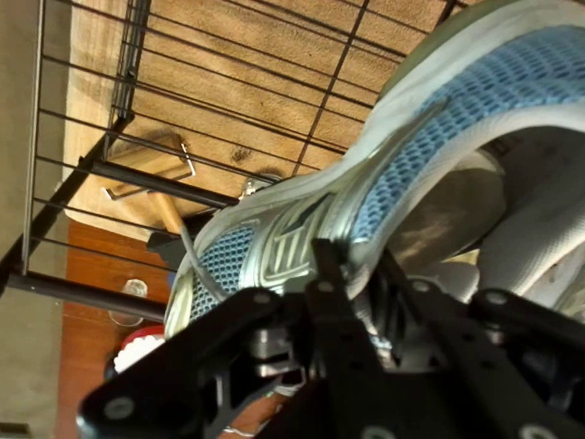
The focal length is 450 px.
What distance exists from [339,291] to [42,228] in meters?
0.287

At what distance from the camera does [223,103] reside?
54.9 cm

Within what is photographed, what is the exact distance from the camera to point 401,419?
0.075 meters

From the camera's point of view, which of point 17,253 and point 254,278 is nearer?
point 254,278

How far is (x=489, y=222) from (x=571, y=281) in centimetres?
10.6

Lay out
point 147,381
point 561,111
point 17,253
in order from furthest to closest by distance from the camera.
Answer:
point 17,253
point 561,111
point 147,381

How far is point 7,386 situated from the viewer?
2004 millimetres

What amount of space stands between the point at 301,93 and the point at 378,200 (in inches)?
16.73

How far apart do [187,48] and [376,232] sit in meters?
0.442

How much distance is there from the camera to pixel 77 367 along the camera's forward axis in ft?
2.678

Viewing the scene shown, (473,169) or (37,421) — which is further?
(37,421)

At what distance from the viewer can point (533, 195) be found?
19.1 cm

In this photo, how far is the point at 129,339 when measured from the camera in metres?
0.710

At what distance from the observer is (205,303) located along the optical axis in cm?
19.3

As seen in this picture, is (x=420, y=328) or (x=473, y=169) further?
(x=473, y=169)

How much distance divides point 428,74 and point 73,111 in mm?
510

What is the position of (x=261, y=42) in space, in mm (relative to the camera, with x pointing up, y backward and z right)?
(203, -513, -36)

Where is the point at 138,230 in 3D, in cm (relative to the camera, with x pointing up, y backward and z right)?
(-1.6, -64.6, -22.8)

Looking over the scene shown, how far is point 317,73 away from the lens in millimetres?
535

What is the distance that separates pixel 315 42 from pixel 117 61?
0.230m

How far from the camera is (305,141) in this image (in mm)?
550

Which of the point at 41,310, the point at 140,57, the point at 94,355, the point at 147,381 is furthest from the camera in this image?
the point at 41,310

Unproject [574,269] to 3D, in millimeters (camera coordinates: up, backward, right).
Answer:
(-30, -274, 165)
